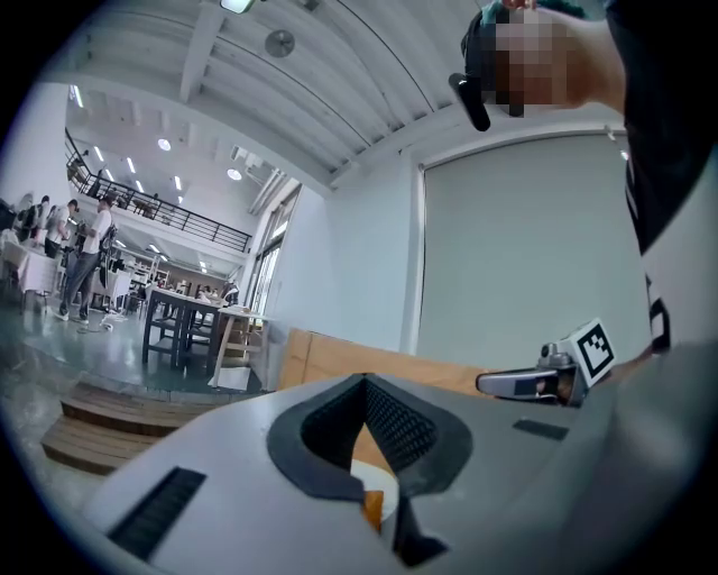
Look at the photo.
Operator: Estimate the camera's range to the surface at (387, 186).
(A) 1.9 m
(B) 1.3 m
Robot: B
Operator: Guess how far the surface at (277, 382) is from the lens.
(A) 4.6 m
(B) 2.6 m
(C) 1.5 m
Robot: C
Operator: Tell me the distance from the viewpoint to the surface at (230, 364).
(A) 1.9 m
(B) 1.0 m
(C) 3.4 m
Robot: A
Operator: The surface at (237, 301) is less than 2.1 m from camera, true?
(A) No
(B) Yes
Robot: A
